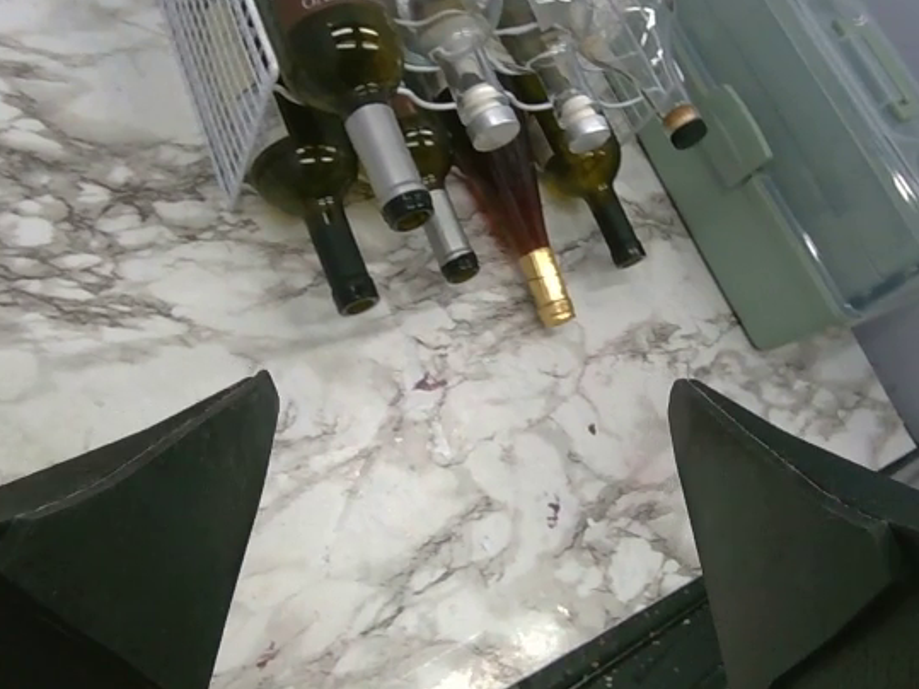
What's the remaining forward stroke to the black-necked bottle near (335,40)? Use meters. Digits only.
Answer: 0.27
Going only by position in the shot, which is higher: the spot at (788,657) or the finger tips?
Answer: the finger tips
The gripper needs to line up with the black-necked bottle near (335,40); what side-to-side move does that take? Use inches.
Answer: 3 to the left
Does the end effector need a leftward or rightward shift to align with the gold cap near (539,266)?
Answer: right
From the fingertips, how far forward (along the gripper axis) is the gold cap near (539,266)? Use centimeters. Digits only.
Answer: 30
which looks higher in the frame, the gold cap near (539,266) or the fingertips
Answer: the gold cap near (539,266)
